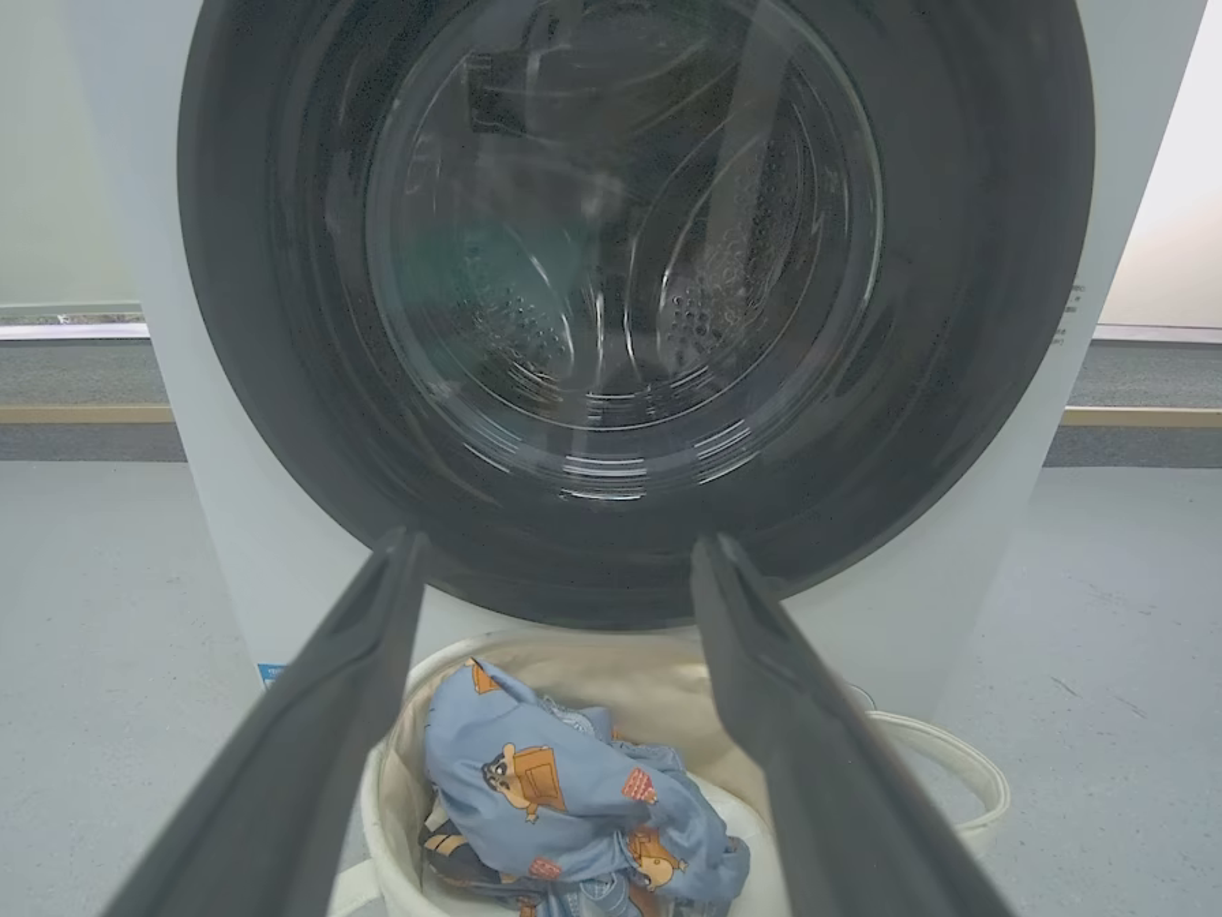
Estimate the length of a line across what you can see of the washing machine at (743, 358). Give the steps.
Physical span ≈ 59.9 cm
Edge pixels: (158, 358), (1080, 358)
Span in pixels = 1080 - 158 = 922 px
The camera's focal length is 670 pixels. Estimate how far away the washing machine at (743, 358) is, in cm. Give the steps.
Distance = focal length * physical span / span in pixels = 670 * 59.9 / 922 = 43.5 cm
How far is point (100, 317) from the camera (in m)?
1.250
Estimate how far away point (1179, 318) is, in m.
1.485
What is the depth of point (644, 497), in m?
0.482
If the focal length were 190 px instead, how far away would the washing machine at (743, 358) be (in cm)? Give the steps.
Distance = focal length * physical span / span in pixels = 190 * 59.9 / 922 = 12.3 cm
